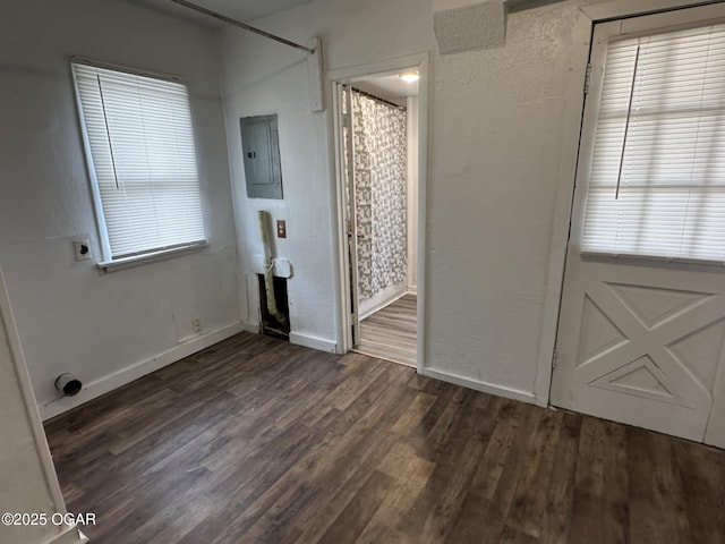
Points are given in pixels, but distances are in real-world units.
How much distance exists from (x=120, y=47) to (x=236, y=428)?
99.1 inches

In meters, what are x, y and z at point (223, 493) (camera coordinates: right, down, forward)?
(-0.64, 1.03, 1.77)

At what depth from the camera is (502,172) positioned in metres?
2.15

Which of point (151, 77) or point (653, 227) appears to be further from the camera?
point (151, 77)

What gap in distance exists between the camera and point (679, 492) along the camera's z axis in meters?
1.71

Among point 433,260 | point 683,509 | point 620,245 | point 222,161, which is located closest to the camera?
point 683,509

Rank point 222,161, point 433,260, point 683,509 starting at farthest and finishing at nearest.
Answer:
point 222,161 → point 433,260 → point 683,509

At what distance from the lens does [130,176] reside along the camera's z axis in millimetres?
2570

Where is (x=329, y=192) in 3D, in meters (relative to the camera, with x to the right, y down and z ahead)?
(-0.25, -0.59, 2.79)

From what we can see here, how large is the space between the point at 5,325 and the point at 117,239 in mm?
1393

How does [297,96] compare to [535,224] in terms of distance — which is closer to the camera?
[535,224]

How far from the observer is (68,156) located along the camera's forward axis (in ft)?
7.42

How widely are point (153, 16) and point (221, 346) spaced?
8.17ft

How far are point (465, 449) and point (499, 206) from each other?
1.35m

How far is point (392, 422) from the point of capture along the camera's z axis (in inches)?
87.9

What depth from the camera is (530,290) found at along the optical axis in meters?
2.21

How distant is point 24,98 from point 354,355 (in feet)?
8.51

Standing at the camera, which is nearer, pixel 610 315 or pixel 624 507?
pixel 624 507

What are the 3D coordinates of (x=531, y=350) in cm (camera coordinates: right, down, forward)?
(102, 47, 229)

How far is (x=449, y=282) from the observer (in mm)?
2465

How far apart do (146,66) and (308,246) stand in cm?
166

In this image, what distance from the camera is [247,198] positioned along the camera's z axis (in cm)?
325

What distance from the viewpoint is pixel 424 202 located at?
2.41m
